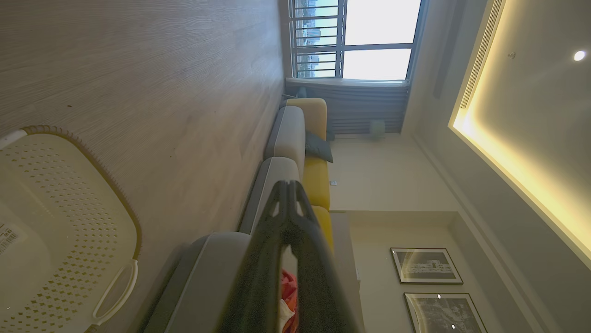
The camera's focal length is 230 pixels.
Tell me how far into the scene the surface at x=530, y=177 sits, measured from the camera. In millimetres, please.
2443 millimetres
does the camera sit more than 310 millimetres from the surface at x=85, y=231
yes
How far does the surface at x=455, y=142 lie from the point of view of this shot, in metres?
3.392 metres
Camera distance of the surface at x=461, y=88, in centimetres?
331.4 centimetres
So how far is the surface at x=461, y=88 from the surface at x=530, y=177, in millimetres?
1558 millimetres
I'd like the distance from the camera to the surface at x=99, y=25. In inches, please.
20.2 inches
